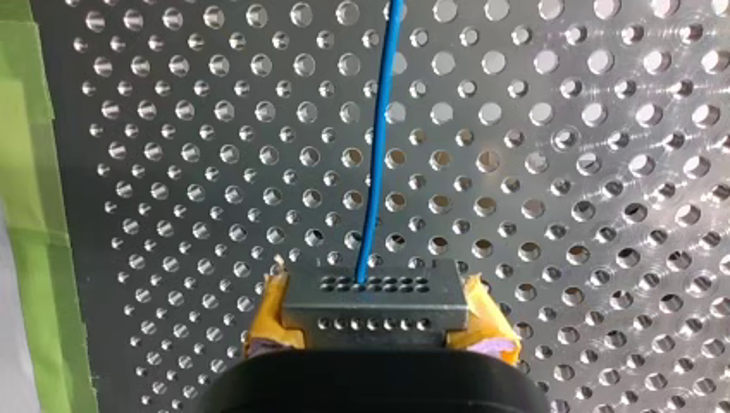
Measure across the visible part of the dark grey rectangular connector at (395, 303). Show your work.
True span ≈ 4.1 cm
Opposite edges: (284, 303), (465, 303)
Span in pixels = 465 − 284 = 181 px
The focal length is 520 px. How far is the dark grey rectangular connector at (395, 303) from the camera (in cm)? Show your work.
Distance from the camera = focal length × true span / span in pixels = 520 × 4.1 / 181 = 11.8 cm
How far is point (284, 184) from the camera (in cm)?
24.6
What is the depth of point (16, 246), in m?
0.294
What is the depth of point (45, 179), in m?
0.274
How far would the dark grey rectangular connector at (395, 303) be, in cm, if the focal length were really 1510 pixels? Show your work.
Distance from the camera = focal length × true span / span in pixels = 1510 × 4.1 / 181 = 34.2 cm
